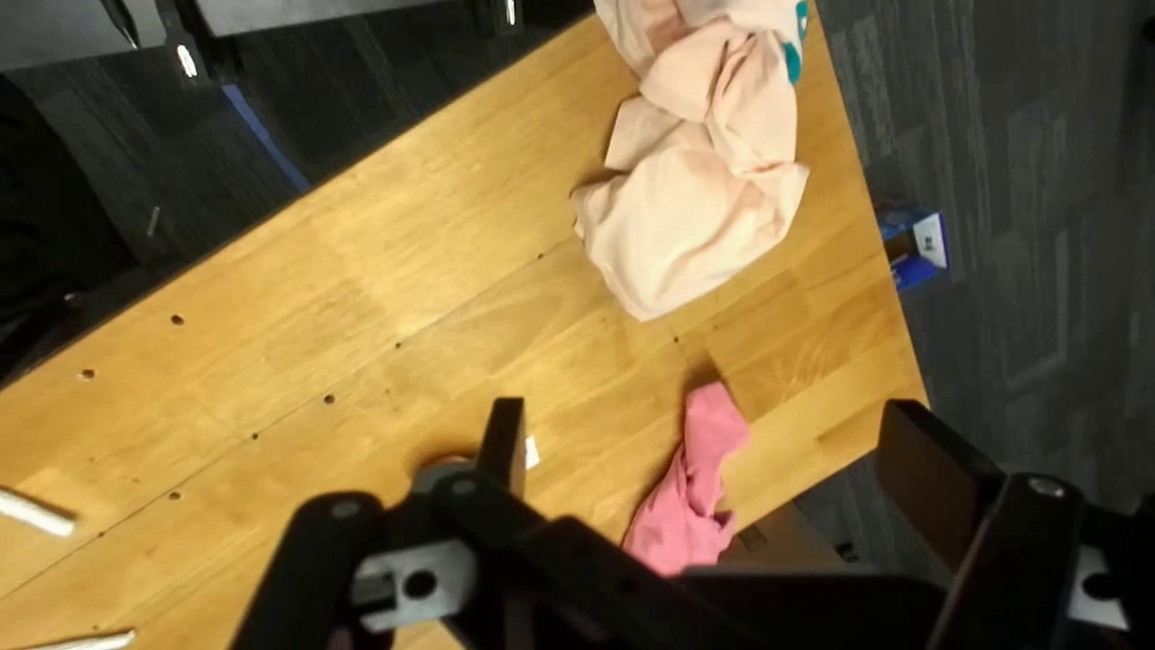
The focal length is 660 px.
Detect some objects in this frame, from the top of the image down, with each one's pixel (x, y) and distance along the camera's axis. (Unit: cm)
peach cloth: [709, 181], 51.7 cm
blue cardboard box: [913, 236], 158.0 cm
pink cloth: [678, 526], 72.5 cm
brown cardboard box: [783, 538], 112.5 cm

